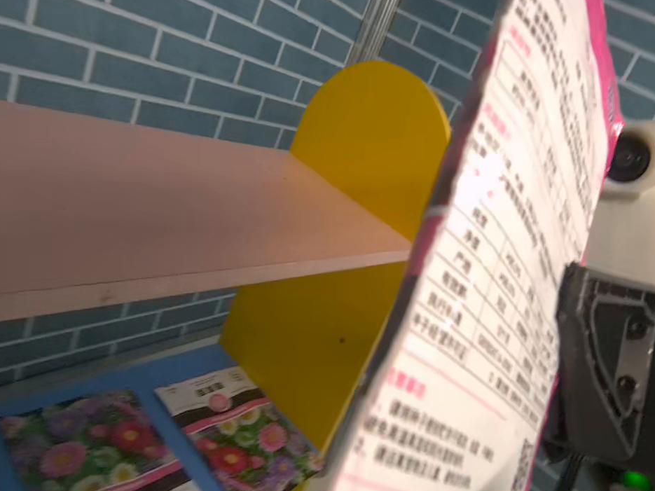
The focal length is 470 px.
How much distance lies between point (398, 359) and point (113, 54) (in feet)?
1.97

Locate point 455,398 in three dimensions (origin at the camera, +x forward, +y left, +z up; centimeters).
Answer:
(8.6, -2.4, -2.7)

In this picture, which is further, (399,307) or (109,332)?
(109,332)

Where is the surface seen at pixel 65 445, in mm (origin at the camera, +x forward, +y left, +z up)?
(469, 221, -163)

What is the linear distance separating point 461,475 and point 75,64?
59.0 cm

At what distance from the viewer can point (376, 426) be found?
72 mm

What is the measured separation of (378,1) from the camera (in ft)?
2.64

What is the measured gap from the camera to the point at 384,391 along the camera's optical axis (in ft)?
0.24

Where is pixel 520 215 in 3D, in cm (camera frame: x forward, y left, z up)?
(9.6, -4.2, 0.6)

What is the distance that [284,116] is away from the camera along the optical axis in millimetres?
820

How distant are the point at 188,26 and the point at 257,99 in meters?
0.16

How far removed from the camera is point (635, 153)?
184mm

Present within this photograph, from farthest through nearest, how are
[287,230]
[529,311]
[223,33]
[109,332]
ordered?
[109,332]
[223,33]
[287,230]
[529,311]

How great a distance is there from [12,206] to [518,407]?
24.5cm

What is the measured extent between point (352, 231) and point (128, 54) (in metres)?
0.35

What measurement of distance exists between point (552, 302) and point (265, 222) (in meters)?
0.26

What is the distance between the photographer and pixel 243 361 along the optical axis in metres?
0.63

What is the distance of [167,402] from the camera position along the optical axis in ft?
1.80

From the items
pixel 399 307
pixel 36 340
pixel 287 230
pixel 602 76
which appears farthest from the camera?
pixel 36 340

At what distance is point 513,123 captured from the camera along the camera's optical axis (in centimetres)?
8.9

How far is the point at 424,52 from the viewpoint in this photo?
2.588 ft

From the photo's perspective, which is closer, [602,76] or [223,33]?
[602,76]

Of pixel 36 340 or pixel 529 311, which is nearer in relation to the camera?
pixel 529 311
